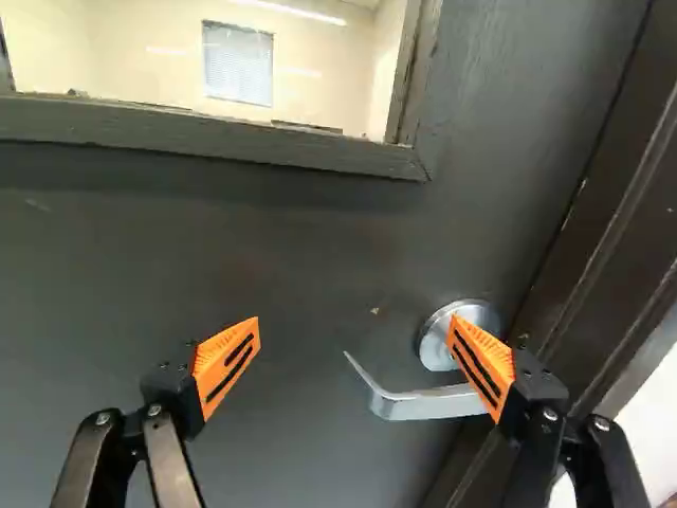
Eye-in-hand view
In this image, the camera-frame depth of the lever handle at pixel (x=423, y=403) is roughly 7.1 inches.
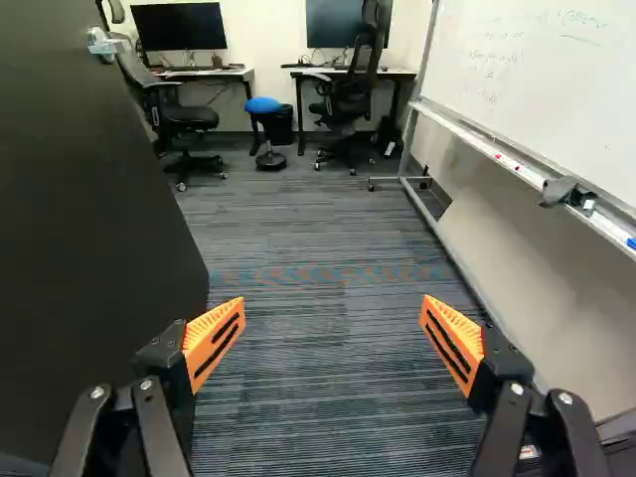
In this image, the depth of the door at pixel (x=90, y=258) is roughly 18.0 inches.
